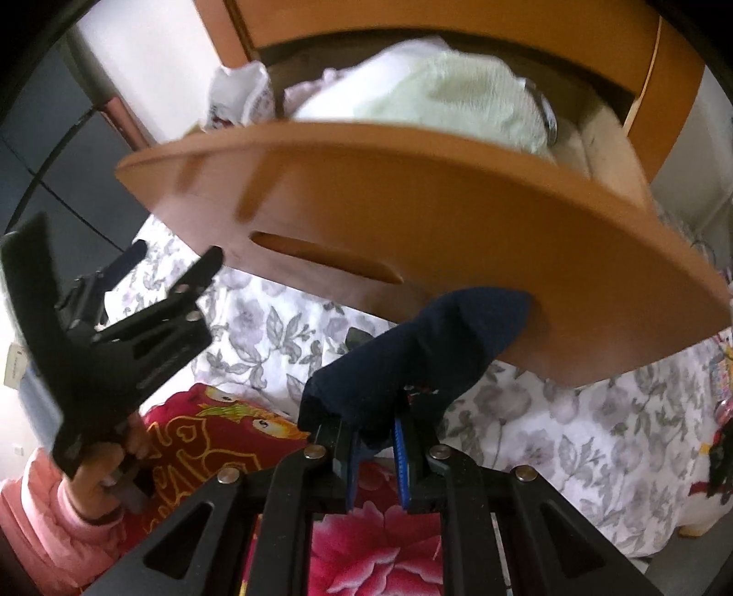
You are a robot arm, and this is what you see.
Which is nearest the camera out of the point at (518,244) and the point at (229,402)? The point at (518,244)
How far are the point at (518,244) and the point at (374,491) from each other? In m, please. About 0.177 metres
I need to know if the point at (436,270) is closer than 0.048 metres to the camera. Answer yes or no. No
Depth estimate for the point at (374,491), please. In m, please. About 0.173 metres
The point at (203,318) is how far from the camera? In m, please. About 0.125 metres
